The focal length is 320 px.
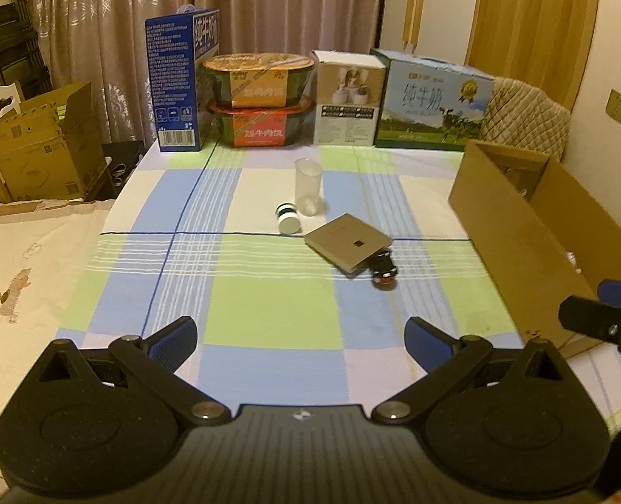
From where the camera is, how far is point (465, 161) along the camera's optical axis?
0.461 m

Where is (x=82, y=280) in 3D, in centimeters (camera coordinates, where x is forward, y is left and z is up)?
(34.6, 30.8, -4.1)

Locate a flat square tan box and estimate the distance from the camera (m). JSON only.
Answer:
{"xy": [348, 245], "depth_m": 0.415}

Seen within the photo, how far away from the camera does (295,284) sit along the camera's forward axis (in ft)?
1.259

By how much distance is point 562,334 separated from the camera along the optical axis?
0.856 feet

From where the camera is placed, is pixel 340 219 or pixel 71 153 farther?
pixel 71 153

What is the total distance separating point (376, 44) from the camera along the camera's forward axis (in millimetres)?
1290

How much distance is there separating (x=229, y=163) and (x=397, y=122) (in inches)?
14.04

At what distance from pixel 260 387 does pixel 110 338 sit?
0.180 meters

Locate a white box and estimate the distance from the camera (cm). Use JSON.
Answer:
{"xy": [348, 96], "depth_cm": 56.6}

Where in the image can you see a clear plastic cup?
(308, 186)

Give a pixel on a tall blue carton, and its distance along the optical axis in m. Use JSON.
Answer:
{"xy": [182, 79], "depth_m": 0.476}

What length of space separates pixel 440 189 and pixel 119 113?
1.668 metres

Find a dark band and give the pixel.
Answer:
[286, 211]

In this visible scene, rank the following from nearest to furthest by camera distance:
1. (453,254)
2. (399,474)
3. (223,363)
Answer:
1. (399,474)
2. (223,363)
3. (453,254)

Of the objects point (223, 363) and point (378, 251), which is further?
point (378, 251)

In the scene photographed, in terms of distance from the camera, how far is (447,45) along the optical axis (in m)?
0.728

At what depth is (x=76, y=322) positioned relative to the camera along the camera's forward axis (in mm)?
301

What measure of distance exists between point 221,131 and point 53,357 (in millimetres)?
596

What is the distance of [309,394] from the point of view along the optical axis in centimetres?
28.5

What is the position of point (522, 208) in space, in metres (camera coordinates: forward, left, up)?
(0.331, -0.266, 0.052)

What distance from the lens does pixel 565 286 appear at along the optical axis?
0.854 feet

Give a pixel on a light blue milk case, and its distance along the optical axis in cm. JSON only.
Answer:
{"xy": [432, 101], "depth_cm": 58.3}
